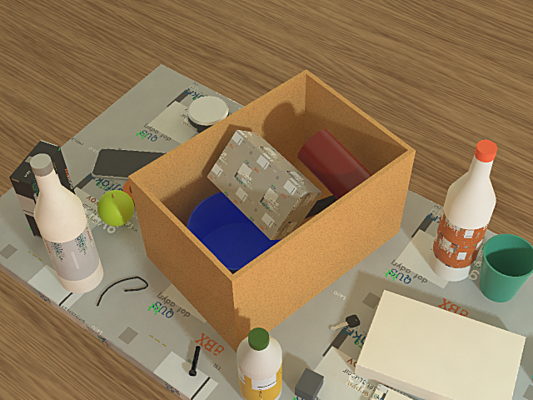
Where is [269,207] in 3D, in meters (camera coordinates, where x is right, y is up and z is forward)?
(0.005, -0.013, 1.223)

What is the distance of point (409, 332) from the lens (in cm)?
122.6

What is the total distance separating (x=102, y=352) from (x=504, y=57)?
1842mm

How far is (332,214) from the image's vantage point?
116.1cm

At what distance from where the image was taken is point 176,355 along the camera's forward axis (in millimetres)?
1244

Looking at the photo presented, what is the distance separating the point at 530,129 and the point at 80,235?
191.4 centimetres

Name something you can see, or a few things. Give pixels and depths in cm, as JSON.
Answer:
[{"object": "can", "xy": [206, 112], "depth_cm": 154.8}, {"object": "cup", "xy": [506, 262], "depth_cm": 131.1}]

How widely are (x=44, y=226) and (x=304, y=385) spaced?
471 millimetres

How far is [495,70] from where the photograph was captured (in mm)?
2856

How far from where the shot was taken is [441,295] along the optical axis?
131.0 cm

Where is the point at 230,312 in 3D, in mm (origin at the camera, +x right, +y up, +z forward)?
(-55, -170, 1154)

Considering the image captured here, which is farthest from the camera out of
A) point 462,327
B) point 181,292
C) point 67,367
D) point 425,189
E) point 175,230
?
point 425,189

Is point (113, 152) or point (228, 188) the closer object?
point (228, 188)

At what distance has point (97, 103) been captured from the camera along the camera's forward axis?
2.77m

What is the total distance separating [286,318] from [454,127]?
1590 millimetres

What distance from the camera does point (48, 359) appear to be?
2.13m

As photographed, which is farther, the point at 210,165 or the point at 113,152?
the point at 113,152

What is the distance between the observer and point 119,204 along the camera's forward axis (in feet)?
4.50
